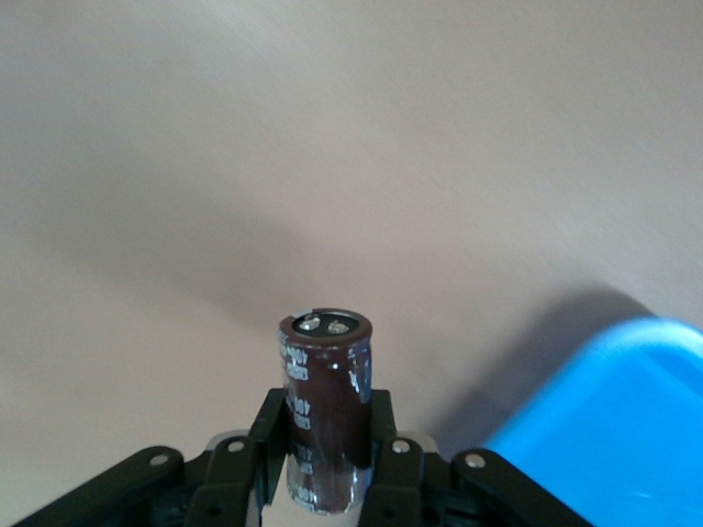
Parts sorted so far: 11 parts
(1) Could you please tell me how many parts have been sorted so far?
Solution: So far, 11 parts have been sorted.
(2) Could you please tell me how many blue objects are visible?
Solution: One blue object
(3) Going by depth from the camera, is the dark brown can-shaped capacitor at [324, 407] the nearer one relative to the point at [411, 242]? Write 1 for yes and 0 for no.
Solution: 1
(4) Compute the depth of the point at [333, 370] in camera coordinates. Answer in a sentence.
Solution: The point at [333, 370] sits about 12.8 cm away.
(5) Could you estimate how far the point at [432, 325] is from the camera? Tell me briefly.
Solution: 23.7 cm.
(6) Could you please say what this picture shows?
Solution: It shows a black gripper holding a brown cylindrical capacitor above a pale surface, with part of a blue plastic object nearby.
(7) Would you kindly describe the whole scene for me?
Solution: A black two-fingered gripper holds a dark brown cylindrical component with pale printing on its side and two metal terminals on top. A bright blue plastic item is partly in view at the lower right. Everything is set against a plain, pale surface with soft shadows.
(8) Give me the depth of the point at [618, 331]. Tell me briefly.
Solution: Close to 19.6 cm.
